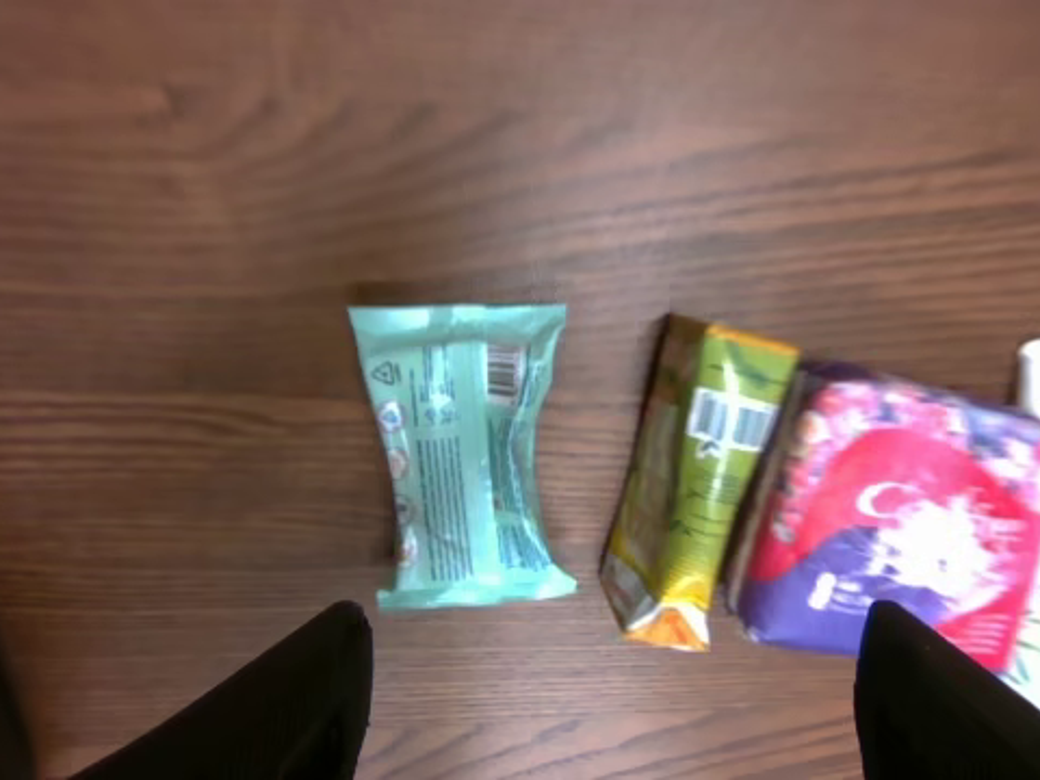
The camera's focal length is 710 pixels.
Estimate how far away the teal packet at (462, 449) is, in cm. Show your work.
Physical size ≈ 12.6 cm
Opposite edges: (457, 306), (468, 603)
Size in pixels = √((468 - 457)² + (603 - 306)²) = 297 px
Depth = focal length × physical size / size in pixels = 710 × 12.6 / 297 = 30.1 cm
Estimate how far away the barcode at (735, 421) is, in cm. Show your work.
Physical size ≈ 3.1 cm
Opposite edges: (692, 411), (770, 430)
Size in pixels = √((770 - 692)² + (430 - 411)²) = 80 px
Depth = focal length × physical size / size in pixels = 710 × 3.1 / 80 = 27.5 cm
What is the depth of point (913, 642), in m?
0.077
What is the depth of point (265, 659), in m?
0.076
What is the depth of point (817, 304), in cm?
33.2
